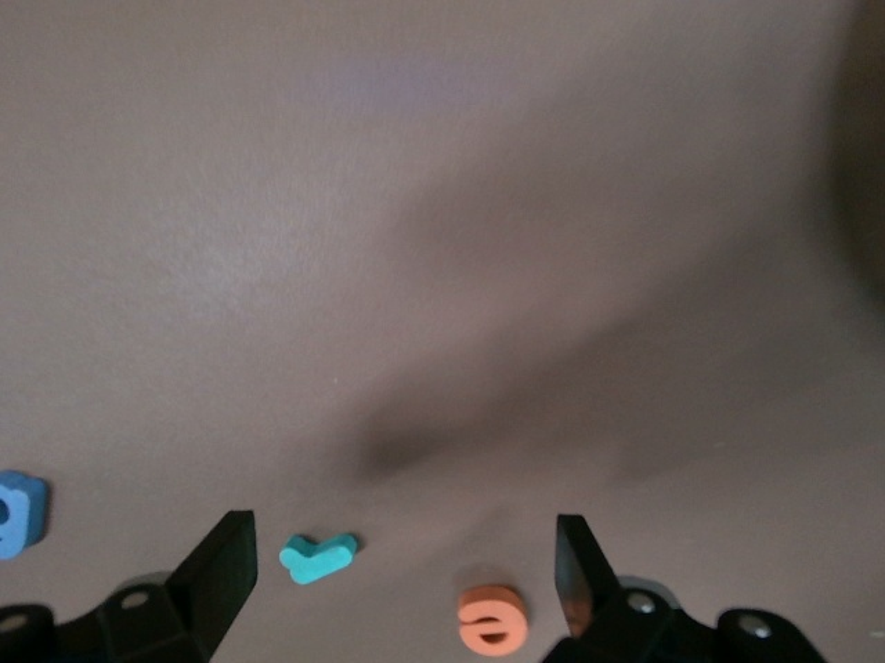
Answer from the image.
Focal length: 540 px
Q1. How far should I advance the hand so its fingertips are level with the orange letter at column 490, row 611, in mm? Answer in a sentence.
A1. The remaining forward travel before the fingers are even with the orange letter at column 490, row 611 is 26 millimetres.

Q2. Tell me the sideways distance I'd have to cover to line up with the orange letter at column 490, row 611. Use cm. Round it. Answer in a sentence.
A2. The side offset from the fingertips to the orange letter at column 490, row 611 works out to 3 centimetres to the right.

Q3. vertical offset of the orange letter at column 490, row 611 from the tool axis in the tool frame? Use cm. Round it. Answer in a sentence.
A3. The TCP, moving up or down in the gripper's own frame to center on the orange letter at column 490, row 611, needs to go 5 centimetres down.

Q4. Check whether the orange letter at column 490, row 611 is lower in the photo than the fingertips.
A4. Yes.

